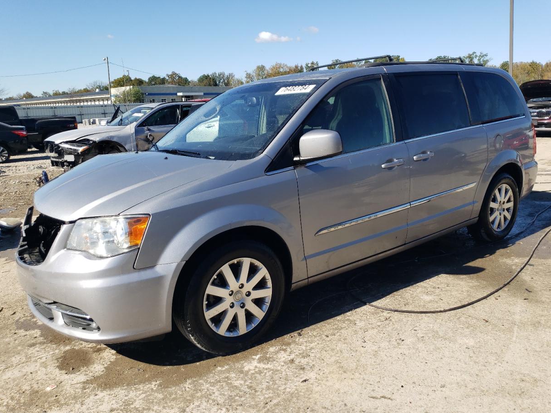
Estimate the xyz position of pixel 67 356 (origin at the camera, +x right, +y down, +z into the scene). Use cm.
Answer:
(-145, 105, 331)

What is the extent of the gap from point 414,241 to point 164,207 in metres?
2.41

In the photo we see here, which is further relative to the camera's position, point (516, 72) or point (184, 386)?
point (516, 72)

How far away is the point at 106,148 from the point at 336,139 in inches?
335

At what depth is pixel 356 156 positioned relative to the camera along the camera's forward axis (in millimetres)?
3699

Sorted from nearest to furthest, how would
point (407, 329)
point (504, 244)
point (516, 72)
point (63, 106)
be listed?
point (407, 329)
point (504, 244)
point (63, 106)
point (516, 72)

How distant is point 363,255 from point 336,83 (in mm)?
1399

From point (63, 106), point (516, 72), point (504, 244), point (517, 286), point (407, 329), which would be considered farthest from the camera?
point (516, 72)

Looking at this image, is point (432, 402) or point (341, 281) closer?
point (432, 402)

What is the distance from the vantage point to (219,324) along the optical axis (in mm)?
3122

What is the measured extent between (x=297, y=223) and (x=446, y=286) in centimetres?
171

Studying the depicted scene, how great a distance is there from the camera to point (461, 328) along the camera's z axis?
11.3ft

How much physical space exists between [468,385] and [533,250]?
2.84m

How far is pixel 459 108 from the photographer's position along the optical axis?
4630 millimetres

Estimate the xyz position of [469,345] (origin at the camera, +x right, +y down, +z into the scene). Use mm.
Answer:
(1309, 934, 3211)

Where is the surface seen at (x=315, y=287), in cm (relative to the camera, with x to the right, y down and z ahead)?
(36, 74, 434)

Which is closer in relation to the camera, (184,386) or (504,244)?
(184,386)

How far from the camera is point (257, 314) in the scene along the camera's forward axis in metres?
3.25

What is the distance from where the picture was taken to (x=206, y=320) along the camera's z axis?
3.03 metres

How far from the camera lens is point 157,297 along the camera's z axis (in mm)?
2849

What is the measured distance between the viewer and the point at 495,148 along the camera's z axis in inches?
193

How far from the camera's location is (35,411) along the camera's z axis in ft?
8.90

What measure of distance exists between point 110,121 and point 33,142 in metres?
7.89
